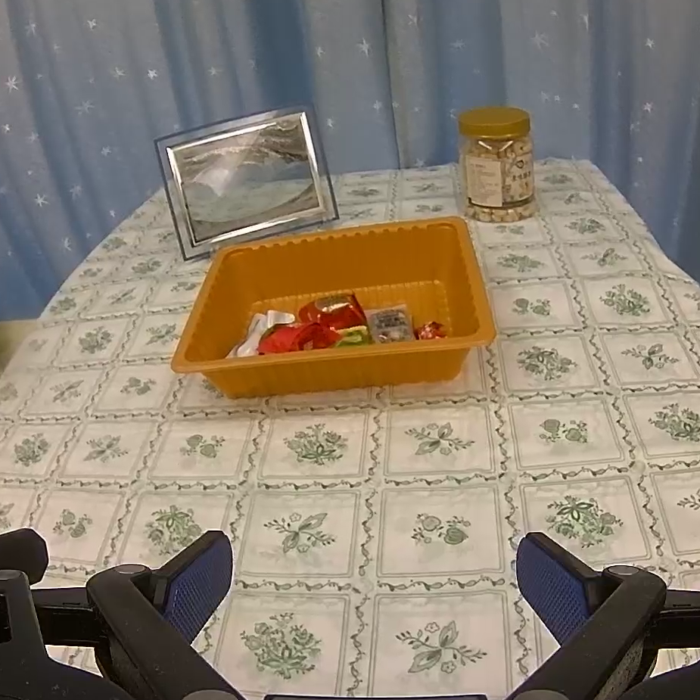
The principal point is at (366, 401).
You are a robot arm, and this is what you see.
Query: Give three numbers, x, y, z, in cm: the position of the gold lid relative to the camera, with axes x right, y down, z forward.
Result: (12.9, -35.1, 63.2)
